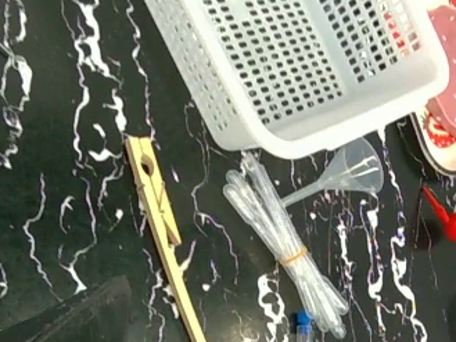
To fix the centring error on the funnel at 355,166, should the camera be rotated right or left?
right
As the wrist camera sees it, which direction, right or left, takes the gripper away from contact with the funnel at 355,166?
left
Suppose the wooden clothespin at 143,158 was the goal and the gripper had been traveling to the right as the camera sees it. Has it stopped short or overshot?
overshot
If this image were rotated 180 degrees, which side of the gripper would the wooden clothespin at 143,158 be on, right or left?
right
